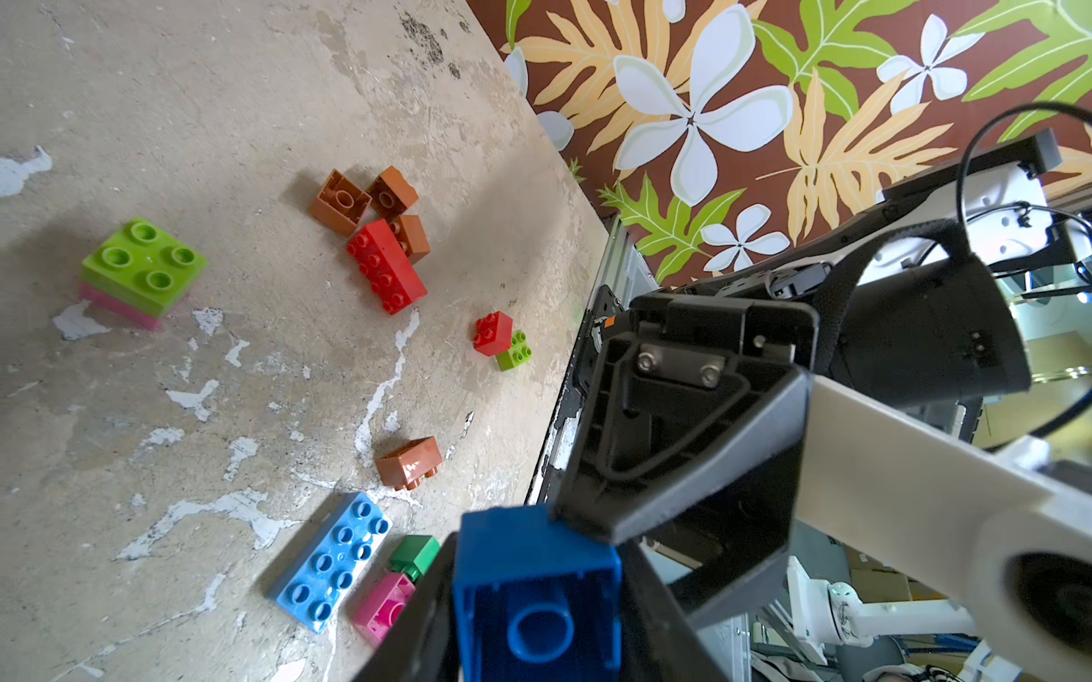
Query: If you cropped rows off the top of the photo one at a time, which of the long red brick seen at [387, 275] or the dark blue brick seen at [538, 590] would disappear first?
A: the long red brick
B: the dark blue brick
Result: A
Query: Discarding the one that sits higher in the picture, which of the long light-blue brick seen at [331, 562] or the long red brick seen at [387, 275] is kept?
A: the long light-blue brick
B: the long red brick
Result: A
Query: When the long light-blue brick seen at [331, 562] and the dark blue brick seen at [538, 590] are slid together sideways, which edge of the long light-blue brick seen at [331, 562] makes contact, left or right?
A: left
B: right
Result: B
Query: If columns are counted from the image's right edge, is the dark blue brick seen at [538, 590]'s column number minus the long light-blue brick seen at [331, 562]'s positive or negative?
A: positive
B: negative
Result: B
